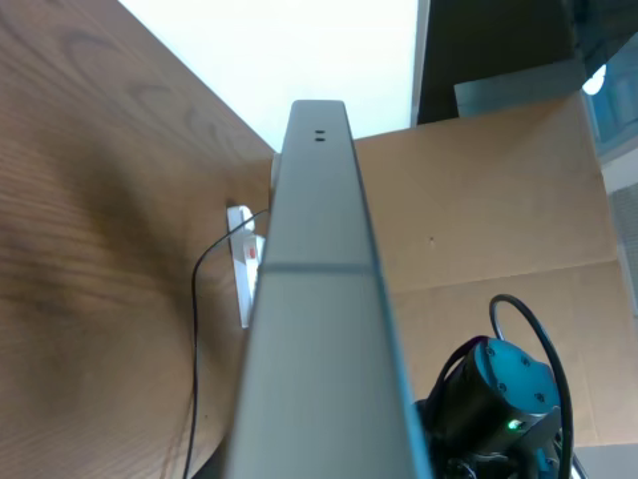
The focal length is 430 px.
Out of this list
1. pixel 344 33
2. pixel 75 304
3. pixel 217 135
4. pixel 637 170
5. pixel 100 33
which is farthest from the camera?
pixel 637 170

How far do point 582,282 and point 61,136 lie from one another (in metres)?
1.086

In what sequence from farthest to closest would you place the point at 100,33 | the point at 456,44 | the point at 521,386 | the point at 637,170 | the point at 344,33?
the point at 637,170 → the point at 456,44 → the point at 344,33 → the point at 100,33 → the point at 521,386

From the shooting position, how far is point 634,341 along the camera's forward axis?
0.988 m

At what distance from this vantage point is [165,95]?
59.1cm

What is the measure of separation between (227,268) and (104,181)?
0.302 meters

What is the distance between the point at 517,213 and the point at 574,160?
0.594ft

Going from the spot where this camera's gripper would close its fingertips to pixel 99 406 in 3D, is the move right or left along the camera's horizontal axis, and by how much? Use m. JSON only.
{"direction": "left", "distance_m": 0.190}

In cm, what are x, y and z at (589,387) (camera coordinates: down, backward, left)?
(35.1, -100.7, -63.9)

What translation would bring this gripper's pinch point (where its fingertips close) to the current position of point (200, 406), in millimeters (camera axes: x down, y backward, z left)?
(176, -447, 150)

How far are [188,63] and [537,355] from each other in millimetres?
982

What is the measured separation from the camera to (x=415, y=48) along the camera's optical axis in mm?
738

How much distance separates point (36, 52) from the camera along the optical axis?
36.6cm

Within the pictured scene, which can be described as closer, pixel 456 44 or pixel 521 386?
pixel 521 386

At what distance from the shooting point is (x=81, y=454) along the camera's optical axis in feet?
1.126

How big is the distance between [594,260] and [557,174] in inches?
8.67

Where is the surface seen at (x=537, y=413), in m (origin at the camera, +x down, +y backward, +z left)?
(0.105, -0.257, -0.132)

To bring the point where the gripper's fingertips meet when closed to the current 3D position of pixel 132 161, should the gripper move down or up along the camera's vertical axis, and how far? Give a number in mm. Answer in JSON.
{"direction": "up", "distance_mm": 121}

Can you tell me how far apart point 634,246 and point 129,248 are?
3680 millimetres

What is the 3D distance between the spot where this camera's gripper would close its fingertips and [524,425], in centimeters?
22.3

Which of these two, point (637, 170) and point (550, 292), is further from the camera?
point (637, 170)

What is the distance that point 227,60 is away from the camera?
0.681m

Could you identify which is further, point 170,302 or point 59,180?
point 170,302

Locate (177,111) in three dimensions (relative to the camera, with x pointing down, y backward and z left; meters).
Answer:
(-0.184, -0.620, 0.203)

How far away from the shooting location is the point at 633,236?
3143mm

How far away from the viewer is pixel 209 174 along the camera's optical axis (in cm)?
69.9

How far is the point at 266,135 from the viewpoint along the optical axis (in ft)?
3.414
